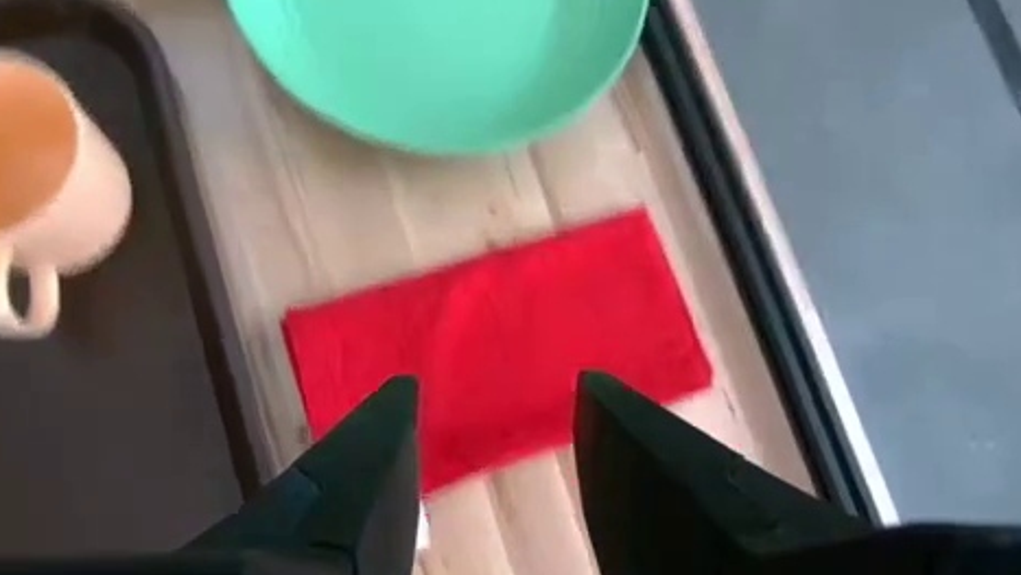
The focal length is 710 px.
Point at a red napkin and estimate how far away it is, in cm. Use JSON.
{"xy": [503, 342], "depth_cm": 39.8}
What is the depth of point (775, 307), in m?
0.414
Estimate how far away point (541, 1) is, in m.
0.449
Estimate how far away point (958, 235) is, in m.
1.452
